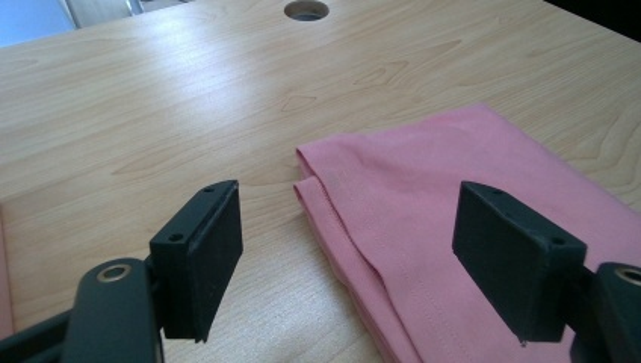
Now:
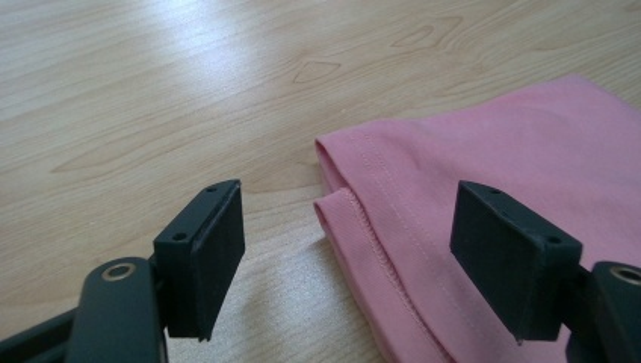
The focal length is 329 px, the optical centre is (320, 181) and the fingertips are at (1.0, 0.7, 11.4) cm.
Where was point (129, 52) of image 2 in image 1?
[161, 90]
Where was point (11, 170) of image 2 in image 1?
[84, 173]
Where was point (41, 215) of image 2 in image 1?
[107, 202]
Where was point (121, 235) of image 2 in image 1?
[165, 213]
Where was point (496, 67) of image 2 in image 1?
[430, 98]
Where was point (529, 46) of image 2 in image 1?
[455, 82]
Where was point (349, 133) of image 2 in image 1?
[318, 143]
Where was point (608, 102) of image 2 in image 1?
[496, 121]
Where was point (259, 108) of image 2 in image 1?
[257, 129]
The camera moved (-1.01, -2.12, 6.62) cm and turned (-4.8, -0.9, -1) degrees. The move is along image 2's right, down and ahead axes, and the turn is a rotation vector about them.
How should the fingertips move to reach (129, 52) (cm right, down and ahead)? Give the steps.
Same point in image 1: (161, 90)
Lens distortion: small
With the camera's turn undone = (161, 90) rotated by (4.8, 0.9, 1) degrees = (165, 58)
Shift in x = 165 - 129 = 36 px
Pixels from centre = 165 - 320 = -155 px
Depth = (focal length * move right - pixels from centre * move ahead) / shift = (329 * (-1.01) - (-155) * 6.62) / 36 = (-332.29 - (-1026.1)) / 36 = 693.81 / 36 = 19.3 cm
Right of the camera ≈ -11.3 cm
Down from the camera ≈ -7.7 cm
From the fingertips = (right, down, depth) - fingertips = (-11.3, -7.7, 19.3) - (1.0, 0.7, 11.4) = (-12.3, -8.4, 7.9) cm
Between the fingers? no
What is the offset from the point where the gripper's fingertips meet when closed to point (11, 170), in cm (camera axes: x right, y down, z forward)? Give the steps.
Same point in image 1: (84, 173)
Lens distortion: small
With the camera's turn undone = (84, 173) rotated by (4.8, 0.9, 1) degrees = (91, 141)
Shift in x = 91 - 11 = 80 px
Pixels from centre = 91 - 320 = -229 px
Depth = (focal length * move right - pixels from centre * move ahead) / shift = (329 * (-1.01) - (-229) * 6.62) / 80 = (-332.29 - (-1515.98)) / 80 = 1183.69 / 80 = 14.8 cm
Right of the camera = (x - centre x) * depth / focal length = (11 - 320) * 14.8 / 329 = -13.9 cm
Down from the camera = (y - centre y) * depth / focal length = (170 - 181) * 14.8 / 329 = -0.5 cm
From the fingertips = (right, down, depth) - fingertips = (-13.9, -0.5, 14.8) - (1.0, 0.7, 11.4) = (-14.9, -1.2, 3.4) cm
Between the fingers? no
